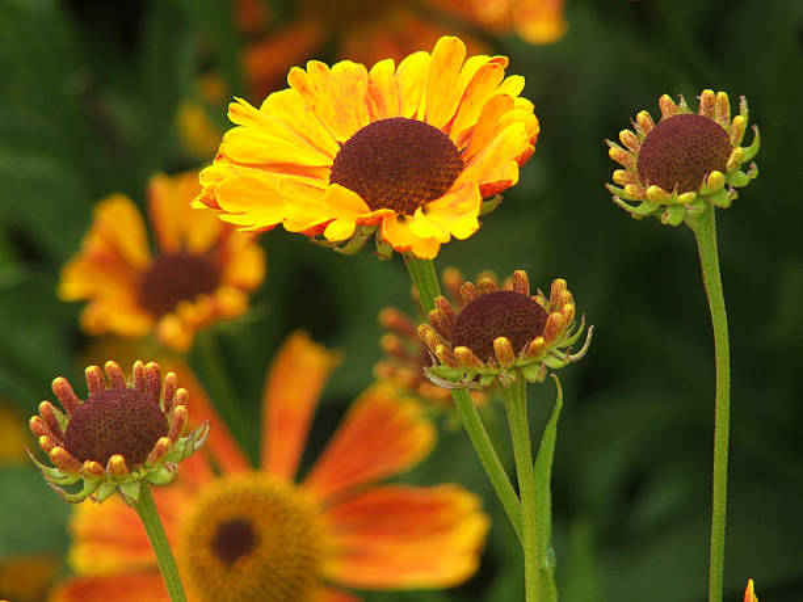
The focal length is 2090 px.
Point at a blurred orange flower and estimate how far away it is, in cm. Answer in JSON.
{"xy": [162, 277], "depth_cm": 39.8}
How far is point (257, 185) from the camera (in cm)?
21.6
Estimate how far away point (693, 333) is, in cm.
43.8
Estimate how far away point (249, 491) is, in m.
0.367
